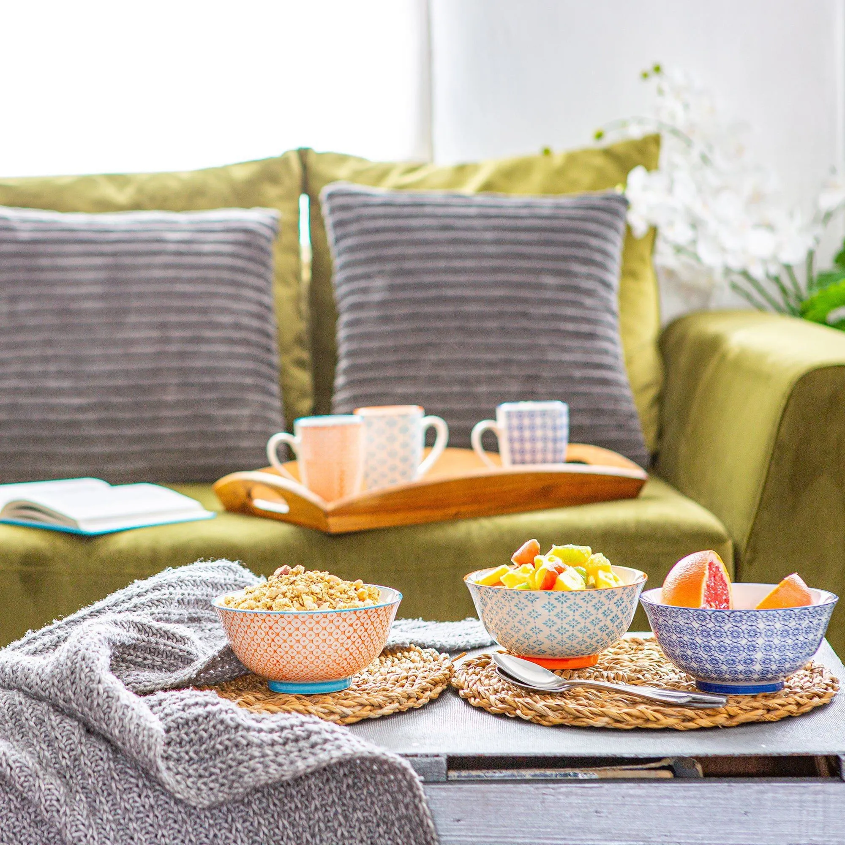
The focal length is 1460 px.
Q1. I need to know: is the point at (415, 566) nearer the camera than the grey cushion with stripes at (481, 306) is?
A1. Yes.

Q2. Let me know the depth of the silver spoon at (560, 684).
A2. Estimated at 117.6 centimetres.

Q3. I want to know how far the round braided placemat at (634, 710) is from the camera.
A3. That's 113.1 centimetres.

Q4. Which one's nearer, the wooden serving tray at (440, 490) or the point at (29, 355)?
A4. It looks like the wooden serving tray at (440, 490) is nearer.

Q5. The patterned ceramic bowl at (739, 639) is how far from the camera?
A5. The patterned ceramic bowl at (739, 639) sits about 115.4 centimetres away.

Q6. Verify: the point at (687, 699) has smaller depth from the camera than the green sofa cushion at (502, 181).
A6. Yes.

